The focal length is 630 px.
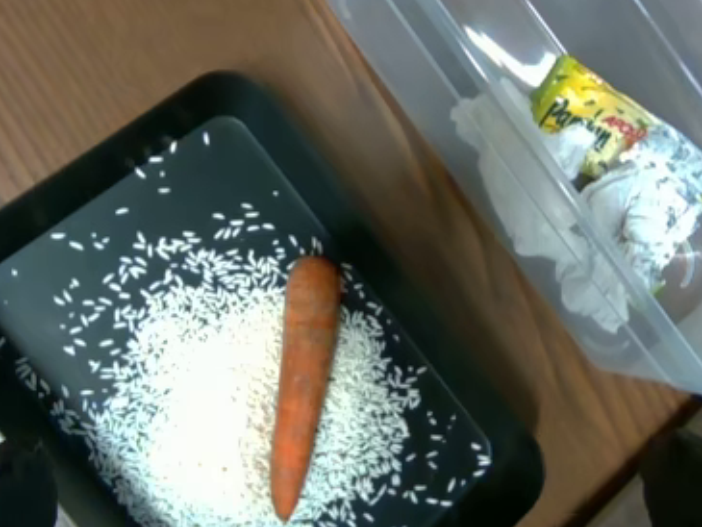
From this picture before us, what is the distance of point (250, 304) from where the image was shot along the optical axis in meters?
0.33

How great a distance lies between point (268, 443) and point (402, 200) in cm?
15.1

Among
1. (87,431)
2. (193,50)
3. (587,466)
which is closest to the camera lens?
(87,431)

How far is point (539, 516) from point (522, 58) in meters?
0.27

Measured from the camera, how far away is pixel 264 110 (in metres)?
0.32

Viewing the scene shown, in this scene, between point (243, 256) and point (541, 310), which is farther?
point (541, 310)

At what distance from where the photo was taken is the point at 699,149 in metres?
0.36

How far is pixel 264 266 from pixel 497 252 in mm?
138

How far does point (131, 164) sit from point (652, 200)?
0.28 metres

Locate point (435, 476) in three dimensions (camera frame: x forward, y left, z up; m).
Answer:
(0.347, -0.046, -0.117)

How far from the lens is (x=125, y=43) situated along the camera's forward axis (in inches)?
12.84

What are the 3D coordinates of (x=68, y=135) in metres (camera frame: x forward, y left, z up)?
(0.315, 0.145, 0.065)

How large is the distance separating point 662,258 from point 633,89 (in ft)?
0.33

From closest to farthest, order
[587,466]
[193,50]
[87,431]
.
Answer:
[87,431] → [193,50] → [587,466]

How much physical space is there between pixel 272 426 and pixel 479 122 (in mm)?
185

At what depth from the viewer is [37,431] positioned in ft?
0.97

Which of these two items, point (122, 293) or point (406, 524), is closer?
point (122, 293)

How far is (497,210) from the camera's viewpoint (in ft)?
1.14

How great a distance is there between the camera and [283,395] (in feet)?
1.03

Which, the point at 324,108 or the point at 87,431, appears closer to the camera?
the point at 87,431

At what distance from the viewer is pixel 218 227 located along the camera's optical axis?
327mm

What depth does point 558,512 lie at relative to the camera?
0.37m

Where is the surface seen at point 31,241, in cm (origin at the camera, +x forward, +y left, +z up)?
(30.3, 15.7, 1.1)
